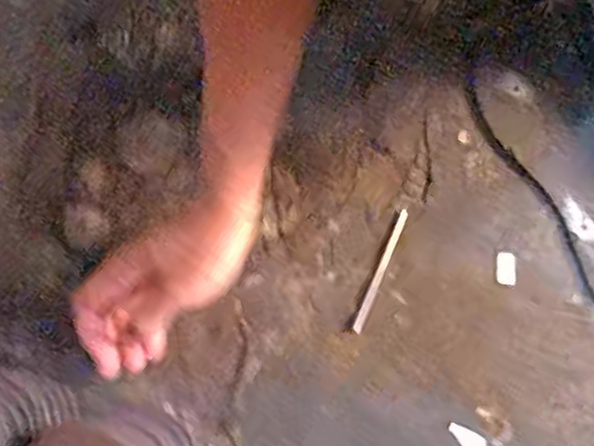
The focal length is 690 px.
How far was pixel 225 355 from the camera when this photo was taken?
1.752ft

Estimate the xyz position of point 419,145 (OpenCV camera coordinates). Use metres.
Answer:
(0.103, -0.065, 0.575)

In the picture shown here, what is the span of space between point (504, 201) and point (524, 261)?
0.171 ft

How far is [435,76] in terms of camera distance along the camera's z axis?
0.581 meters

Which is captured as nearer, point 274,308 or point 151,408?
point 151,408

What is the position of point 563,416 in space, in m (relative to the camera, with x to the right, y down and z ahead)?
(0.198, 0.143, 0.522)

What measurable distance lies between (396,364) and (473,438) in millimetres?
76

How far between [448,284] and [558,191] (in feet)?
0.400

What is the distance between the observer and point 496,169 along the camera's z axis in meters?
0.575

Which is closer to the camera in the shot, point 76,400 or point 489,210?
point 76,400

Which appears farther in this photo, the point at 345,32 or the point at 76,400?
the point at 345,32

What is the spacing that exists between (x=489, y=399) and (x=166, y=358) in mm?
246

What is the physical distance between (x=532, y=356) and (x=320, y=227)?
0.623 ft

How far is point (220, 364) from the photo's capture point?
0.532 meters

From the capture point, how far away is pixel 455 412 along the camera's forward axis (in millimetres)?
518

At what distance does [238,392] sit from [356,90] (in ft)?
0.860

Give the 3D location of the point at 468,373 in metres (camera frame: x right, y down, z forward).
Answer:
(0.130, 0.114, 0.527)

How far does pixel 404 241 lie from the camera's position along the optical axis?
1.824ft

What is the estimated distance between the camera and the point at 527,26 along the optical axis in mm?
578

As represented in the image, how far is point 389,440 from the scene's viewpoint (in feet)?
1.678

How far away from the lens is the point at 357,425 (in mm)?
515
